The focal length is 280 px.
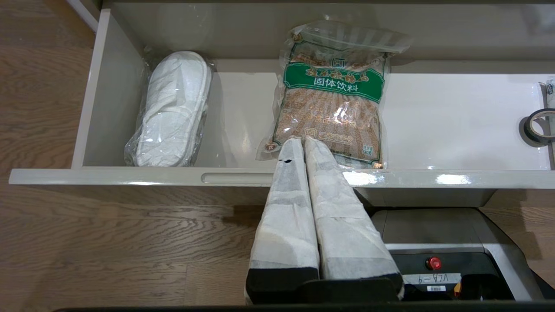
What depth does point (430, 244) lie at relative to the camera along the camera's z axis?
63.5 cm

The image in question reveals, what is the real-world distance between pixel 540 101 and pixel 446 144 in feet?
0.734

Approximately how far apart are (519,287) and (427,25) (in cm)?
58.5

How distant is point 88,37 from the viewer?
106.7 cm

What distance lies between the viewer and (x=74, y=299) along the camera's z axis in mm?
836

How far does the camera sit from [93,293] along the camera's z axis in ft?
2.753

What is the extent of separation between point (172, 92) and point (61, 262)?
746 millimetres

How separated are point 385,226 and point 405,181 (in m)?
0.377

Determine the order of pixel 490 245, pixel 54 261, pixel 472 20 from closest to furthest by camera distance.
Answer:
pixel 472 20 → pixel 490 245 → pixel 54 261

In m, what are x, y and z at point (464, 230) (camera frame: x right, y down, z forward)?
(0.427, 0.159, 0.642)

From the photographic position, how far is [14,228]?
2.937 feet

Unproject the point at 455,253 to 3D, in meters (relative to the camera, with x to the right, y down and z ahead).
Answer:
(0.400, 0.209, 0.632)

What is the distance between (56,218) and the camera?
899mm

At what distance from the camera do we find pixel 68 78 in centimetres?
102.8

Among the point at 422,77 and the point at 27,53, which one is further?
the point at 27,53

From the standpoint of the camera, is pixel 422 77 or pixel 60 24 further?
pixel 60 24

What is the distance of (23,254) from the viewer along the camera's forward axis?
87.9cm
